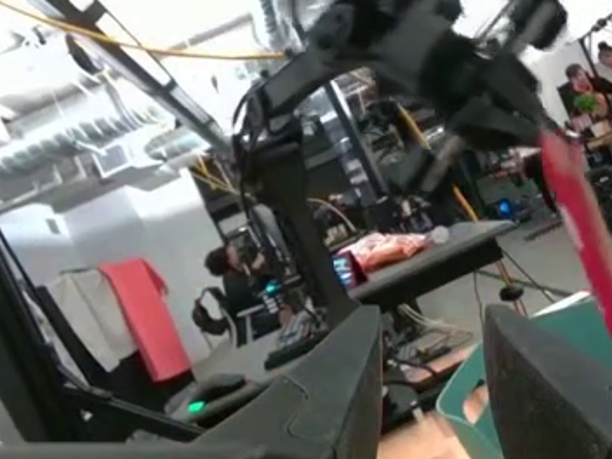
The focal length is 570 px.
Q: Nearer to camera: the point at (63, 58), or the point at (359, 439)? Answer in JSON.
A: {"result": "point at (359, 439)"}
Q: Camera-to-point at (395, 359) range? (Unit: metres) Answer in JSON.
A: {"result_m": 0.99}
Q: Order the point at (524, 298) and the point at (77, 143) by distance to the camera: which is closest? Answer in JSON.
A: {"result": "point at (524, 298)"}
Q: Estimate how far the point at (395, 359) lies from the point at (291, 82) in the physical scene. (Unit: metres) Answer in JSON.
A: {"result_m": 0.57}
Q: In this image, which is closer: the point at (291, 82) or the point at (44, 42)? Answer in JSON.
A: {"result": "point at (291, 82)"}
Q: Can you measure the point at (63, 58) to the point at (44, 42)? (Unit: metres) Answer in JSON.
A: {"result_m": 0.13}
